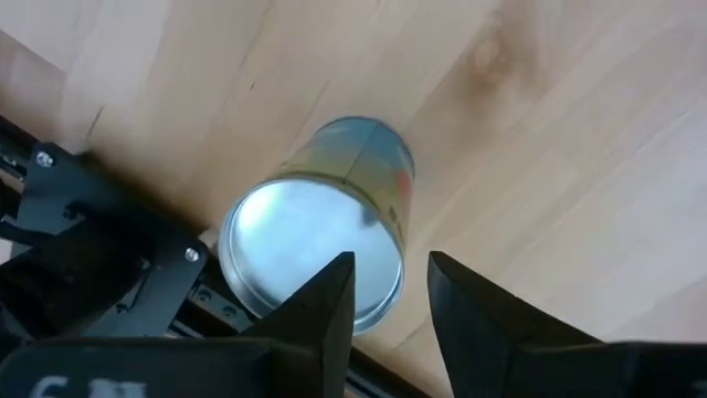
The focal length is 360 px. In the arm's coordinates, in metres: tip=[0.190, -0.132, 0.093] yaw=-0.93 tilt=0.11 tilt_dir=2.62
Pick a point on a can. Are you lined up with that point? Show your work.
Can: at (323, 194)
Going straight down, the gripper lands at: (390, 245)
Offset right in the picture ≈ -0.024 m
Offset up in the picture ≈ 0.015 m
Picture right, in the arm's axes = (cos(yaw), sin(yaw)) = (cos(-0.93), sin(-0.93)) = (0.598, -0.802)
Picture up, in the arm's axes = (-sin(yaw), cos(yaw)) = (0.802, 0.598)
Move = offset right * picture right + offset up * picture up = -0.024 * (0.598, -0.802) + 0.015 * (0.802, 0.598) = (-0.002, 0.028) m
Target = tip + move = (0.190, -0.132) + (-0.002, 0.028) = (0.188, -0.104) m
Length of the move = sqrt((-0.002)^2 + 0.028^2) = 0.028 m
Lined up (within 0.02 m)? 0.028 >= 0.02, so no
